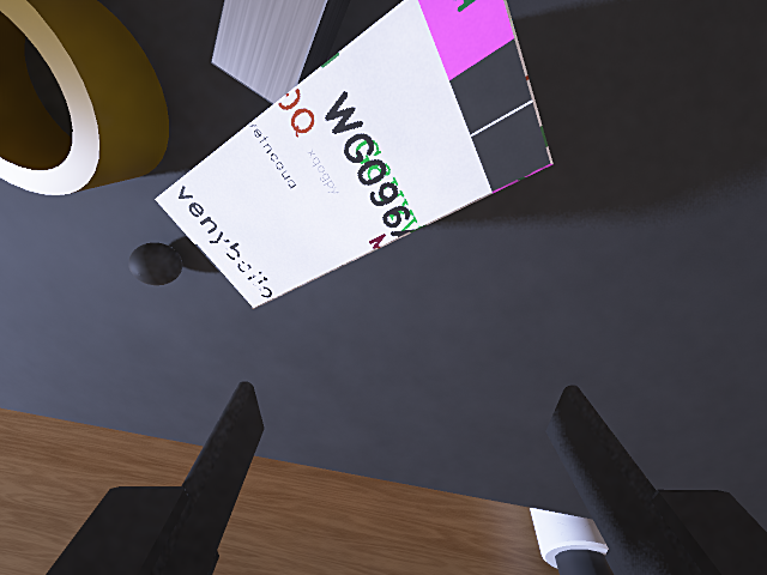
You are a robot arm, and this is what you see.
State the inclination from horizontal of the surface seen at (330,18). 90 deg.
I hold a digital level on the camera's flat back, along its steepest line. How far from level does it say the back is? 32 deg.
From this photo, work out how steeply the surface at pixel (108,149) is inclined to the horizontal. 90 deg.
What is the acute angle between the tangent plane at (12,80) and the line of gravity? 0 deg.
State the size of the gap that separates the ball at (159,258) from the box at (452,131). 4.3 in.
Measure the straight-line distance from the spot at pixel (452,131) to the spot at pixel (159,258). 8.9 in.
